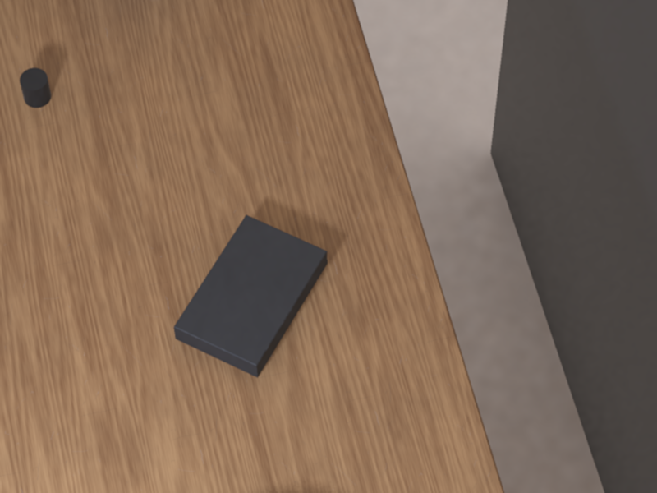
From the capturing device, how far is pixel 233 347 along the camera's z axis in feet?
6.113

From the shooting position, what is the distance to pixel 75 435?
1.846 m

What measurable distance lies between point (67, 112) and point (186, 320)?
11.42 inches

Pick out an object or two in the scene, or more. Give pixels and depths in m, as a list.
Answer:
- cap (35, 87): 2.013 m

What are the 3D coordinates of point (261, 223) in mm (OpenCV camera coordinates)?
(-65, -23, 1934)

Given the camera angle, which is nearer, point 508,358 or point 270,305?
point 270,305

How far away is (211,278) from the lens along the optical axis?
1.902 meters

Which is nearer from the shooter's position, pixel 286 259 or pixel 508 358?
pixel 286 259

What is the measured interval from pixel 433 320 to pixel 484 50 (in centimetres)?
134.3

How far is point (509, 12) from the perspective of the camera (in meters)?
2.758

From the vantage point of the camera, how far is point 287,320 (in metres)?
1.889

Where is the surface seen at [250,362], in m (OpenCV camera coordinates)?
(-0.073, 0.109, 1.855)

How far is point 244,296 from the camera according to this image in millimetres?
1892

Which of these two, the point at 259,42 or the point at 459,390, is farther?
the point at 259,42

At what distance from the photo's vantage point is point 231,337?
6.132 feet

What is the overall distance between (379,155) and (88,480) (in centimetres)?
44.8

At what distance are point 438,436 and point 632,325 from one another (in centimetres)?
66.8

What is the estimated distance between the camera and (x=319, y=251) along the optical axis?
1.917 m
